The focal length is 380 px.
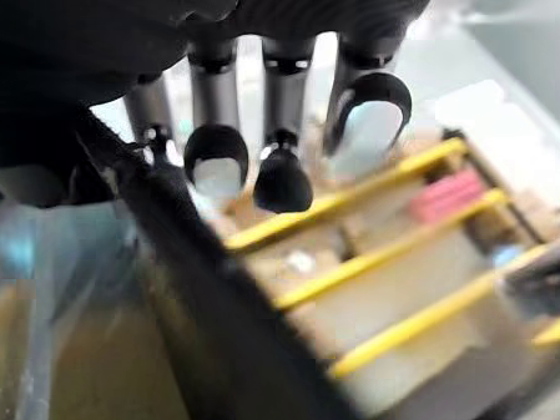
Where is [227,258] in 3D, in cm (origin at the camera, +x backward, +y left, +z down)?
(-6.6, 0.9, 0.9)

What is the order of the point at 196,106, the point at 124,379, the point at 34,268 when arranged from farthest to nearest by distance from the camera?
the point at 196,106, the point at 34,268, the point at 124,379

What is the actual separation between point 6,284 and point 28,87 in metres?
0.067

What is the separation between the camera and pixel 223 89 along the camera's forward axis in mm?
122

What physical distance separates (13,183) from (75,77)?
0.038 metres

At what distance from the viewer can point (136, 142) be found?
118 millimetres

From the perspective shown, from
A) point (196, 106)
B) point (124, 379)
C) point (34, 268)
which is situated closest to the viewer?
point (124, 379)

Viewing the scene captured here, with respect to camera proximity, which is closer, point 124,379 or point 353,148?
point 124,379

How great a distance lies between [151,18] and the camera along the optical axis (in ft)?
0.193

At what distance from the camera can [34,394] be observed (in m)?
0.066

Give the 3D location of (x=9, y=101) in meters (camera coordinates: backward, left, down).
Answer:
(-0.061, 0.049, -0.020)

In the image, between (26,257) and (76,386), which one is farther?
(26,257)

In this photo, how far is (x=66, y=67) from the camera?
59 millimetres

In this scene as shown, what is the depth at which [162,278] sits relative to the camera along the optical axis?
71 mm

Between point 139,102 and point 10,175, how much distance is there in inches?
1.84

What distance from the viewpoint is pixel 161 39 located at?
6.5 cm

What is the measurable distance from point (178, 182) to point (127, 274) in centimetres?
5.3

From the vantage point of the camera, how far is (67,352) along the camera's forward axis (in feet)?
0.216

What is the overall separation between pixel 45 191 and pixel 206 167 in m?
0.051

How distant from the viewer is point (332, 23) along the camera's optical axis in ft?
0.328

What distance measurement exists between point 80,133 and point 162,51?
0.033 meters

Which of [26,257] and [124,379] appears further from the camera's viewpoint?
[26,257]

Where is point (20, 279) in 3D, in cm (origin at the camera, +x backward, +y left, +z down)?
(-9.2, 6.9, 1.9)
